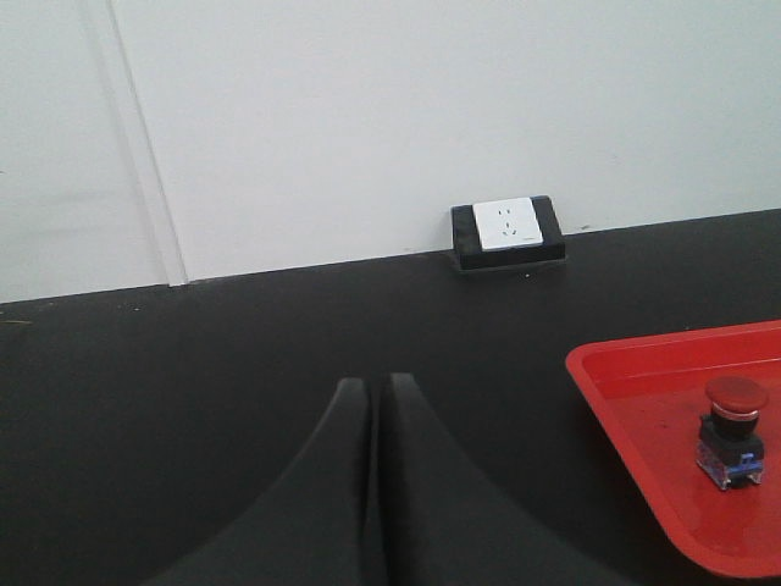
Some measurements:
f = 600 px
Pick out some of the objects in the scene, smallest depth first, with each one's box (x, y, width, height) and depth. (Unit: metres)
1. small bottle with red cap: [697, 376, 72, 115], 0.419 m
2. red tray: [566, 320, 215, 257], 0.544 m
3. black and white power outlet: [452, 195, 113, 77], 0.854 m

